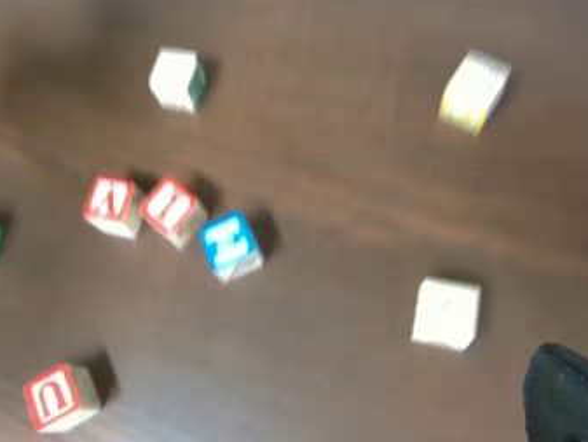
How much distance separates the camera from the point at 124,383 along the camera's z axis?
0.365m

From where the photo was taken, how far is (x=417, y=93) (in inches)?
16.02

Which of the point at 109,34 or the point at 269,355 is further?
the point at 109,34

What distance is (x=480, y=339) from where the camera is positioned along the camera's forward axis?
0.348 m

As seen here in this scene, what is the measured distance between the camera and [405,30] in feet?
1.397

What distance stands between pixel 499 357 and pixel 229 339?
161 mm

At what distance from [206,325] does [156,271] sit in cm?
5.3

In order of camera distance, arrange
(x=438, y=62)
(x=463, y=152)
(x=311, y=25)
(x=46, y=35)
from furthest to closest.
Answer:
(x=46, y=35)
(x=311, y=25)
(x=438, y=62)
(x=463, y=152)

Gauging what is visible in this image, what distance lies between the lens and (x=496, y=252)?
1.193ft

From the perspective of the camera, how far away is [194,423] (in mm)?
352

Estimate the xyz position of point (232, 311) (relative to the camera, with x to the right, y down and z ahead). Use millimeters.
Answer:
(-41, 59, 372)

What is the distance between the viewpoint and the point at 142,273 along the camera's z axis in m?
0.389

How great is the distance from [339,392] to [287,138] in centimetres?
17.5

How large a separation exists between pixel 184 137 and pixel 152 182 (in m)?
0.042

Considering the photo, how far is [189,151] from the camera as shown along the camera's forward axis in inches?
16.39

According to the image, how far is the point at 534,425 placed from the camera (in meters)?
0.096

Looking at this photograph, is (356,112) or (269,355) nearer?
(269,355)

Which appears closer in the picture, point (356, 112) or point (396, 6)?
point (356, 112)

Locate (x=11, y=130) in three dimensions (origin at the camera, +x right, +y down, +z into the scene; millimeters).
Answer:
(-234, -75, 445)

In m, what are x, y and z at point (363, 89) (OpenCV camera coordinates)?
(0.050, -0.096, 0.414)

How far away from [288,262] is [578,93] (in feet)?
0.738

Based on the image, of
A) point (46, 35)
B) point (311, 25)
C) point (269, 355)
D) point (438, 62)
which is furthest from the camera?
point (46, 35)

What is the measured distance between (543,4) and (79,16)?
1.235 ft
